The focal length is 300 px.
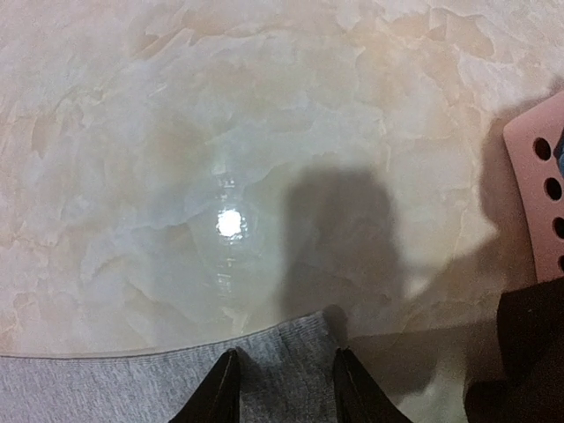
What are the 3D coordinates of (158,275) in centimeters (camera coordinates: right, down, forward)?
(-4.4, 2.3, 9.8)

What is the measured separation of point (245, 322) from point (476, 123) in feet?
0.389

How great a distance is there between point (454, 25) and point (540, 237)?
10.2 cm

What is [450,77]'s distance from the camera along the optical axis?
10.4 centimetres

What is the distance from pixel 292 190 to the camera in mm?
101

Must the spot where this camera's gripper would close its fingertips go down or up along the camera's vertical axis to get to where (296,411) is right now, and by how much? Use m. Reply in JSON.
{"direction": "down", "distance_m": 0.022}

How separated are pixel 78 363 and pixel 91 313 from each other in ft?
0.087

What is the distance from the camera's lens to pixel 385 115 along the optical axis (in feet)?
0.337

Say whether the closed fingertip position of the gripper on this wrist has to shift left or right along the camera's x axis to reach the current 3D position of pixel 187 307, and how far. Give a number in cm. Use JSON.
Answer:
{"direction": "left", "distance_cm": 3.5}

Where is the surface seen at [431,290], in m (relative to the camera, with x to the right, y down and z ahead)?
(0.054, 0.029, 0.099)

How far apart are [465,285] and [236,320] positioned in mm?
87

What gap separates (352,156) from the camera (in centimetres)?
10.2

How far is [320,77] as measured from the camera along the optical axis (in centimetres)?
10.4

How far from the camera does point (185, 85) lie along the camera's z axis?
0.338 ft

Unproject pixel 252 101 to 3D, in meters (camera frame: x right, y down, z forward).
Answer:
(-0.011, -0.039, 0.103)

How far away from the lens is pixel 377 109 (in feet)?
0.338

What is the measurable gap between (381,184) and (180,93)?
3.18 inches

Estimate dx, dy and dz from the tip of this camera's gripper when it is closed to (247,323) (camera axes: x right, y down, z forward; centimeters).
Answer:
(-1.4, -1.4, 0.4)

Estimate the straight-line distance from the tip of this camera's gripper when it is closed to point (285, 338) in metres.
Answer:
0.010

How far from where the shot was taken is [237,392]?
87 mm

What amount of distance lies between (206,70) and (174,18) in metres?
0.034

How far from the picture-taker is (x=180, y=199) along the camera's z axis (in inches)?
3.94
